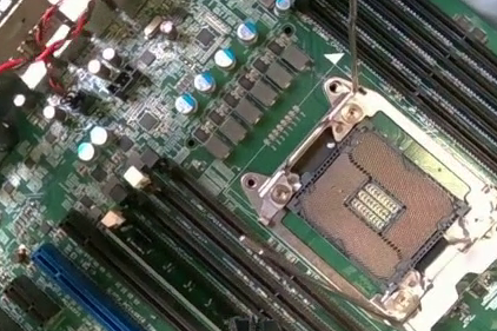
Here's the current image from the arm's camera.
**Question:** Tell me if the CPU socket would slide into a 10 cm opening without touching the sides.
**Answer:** Yes.

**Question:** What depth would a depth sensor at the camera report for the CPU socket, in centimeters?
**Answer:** 20.3 cm from the camera.

